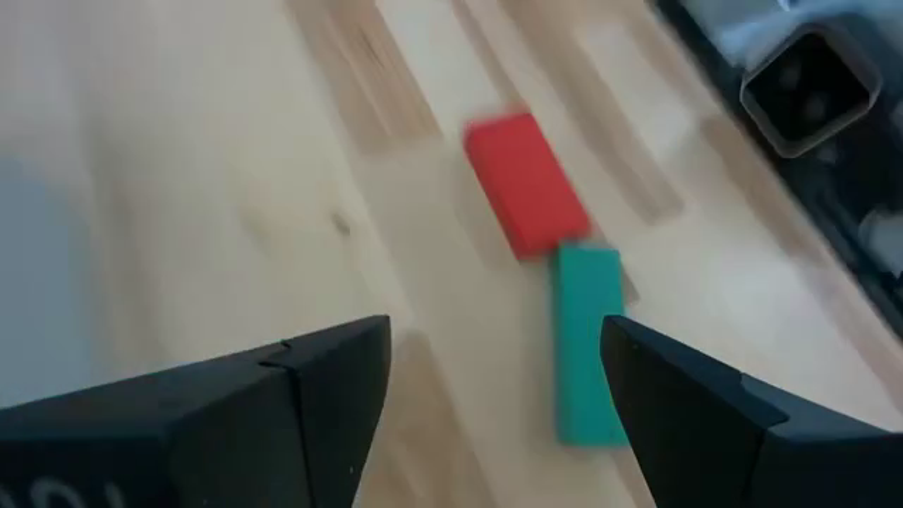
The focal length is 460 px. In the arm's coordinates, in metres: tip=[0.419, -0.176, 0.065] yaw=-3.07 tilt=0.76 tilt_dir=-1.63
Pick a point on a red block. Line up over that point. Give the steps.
Red block: pixel (525, 184)
Where the gripper would land: (462, 381)
Offset right in the image ≈ 0.025 m
Offset up in the image ≈ 0.078 m
Image right, in the arm's axes = (cos(yaw), sin(yaw)) = (cos(-3.07), sin(-3.07)) = (-0.997, -0.072)
Image up, in the arm's axes = (-sin(yaw), cos(yaw)) = (0.072, -0.997)
Move = offset right × image right + offset up × image up = 0.025 × (-0.997, -0.072) + 0.078 × (0.072, -0.997) = (-0.019, -0.080) m
Goal = tip + move = (0.419, -0.176) + (-0.019, -0.080) = (0.400, -0.256) m
Length of the move = √((-0.019)² + (-0.080)²) = 0.082 m
Already lined up (within 0.02 m)? 0.082 ≥ 0.02, so no
